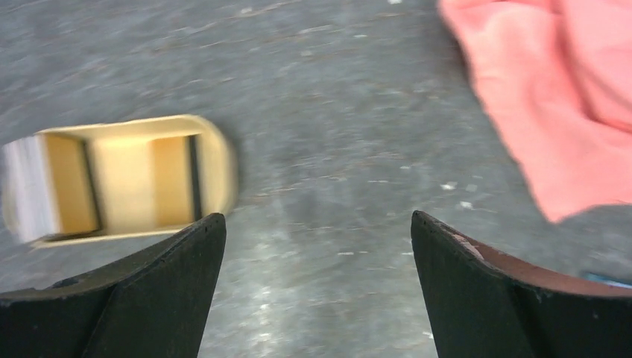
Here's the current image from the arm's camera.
The tan oval tray at (217, 159) lies ahead of the gripper tips, along the gripper axis, by 13cm.
For the fingers to line up with the tan oval tray at (217, 159), the hand should shift 10cm to the left.
